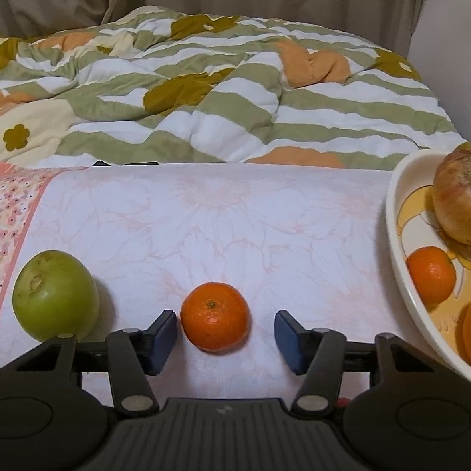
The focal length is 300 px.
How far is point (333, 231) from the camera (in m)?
0.195
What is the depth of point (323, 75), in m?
0.622
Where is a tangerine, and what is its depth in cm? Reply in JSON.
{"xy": [214, 315], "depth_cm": 14.0}
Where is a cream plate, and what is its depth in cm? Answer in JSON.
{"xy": [411, 224], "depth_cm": 19.2}
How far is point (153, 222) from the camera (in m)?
0.199
